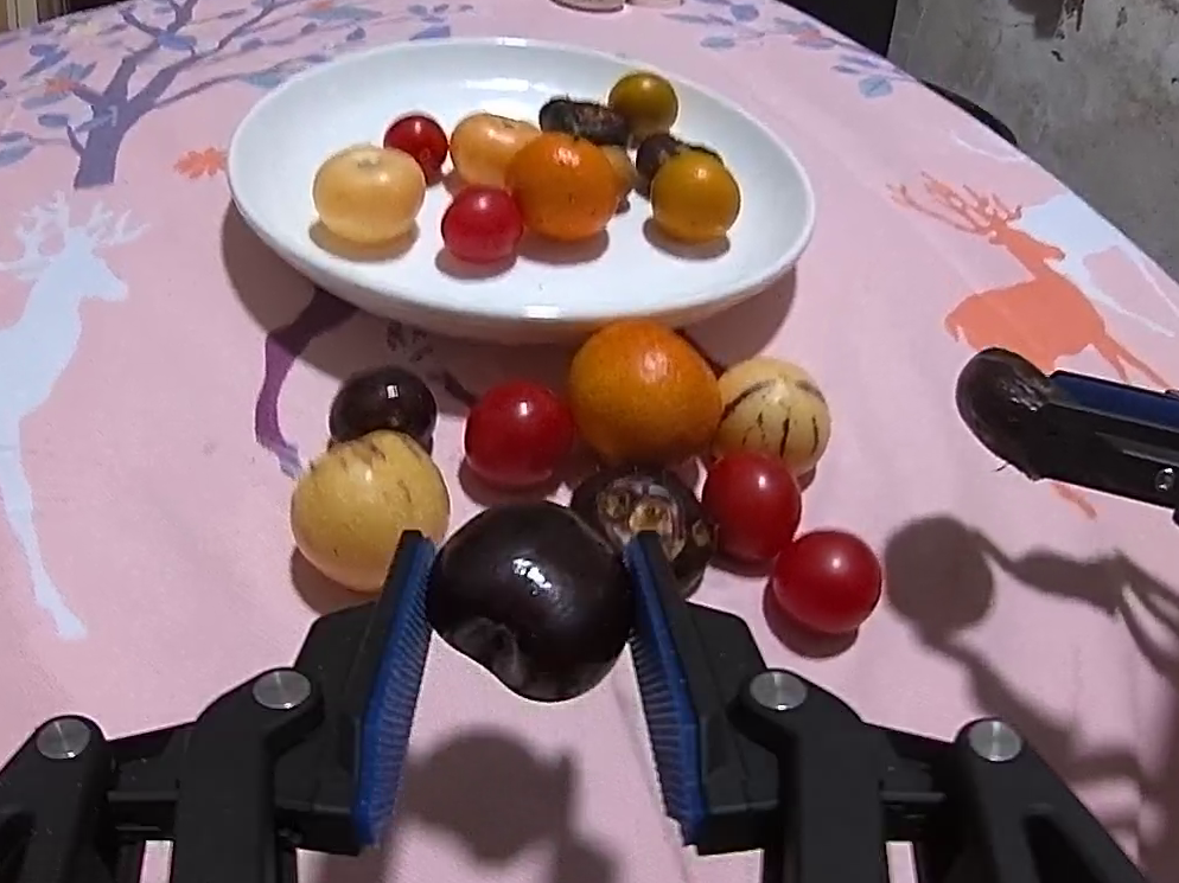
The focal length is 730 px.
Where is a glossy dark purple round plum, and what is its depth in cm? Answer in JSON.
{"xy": [533, 602], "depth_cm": 10.3}
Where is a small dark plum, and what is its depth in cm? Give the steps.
Pixel: (384, 409)
Opposite edges: (332, 401), (436, 411)
Apparent size = √((436 - 332)² + (411 - 401)²) = 104 px
Actual size ≈ 3.1 cm
Depth = focal length · actual size / apparent size = 730 · 3.1 / 104 = 21.8 cm
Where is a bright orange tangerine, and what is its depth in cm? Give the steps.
Pixel: (642, 391)
Opposite edges: (565, 392), (720, 392)
Apparent size = 720 - 565 = 155 px
Actual size ≈ 4.5 cm
Depth = focal length · actual size / apparent size = 730 · 4.5 / 155 = 21.2 cm
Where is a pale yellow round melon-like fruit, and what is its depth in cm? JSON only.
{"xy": [369, 496], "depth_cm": 16.8}
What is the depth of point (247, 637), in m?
0.172
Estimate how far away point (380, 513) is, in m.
0.167
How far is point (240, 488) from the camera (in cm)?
20.6
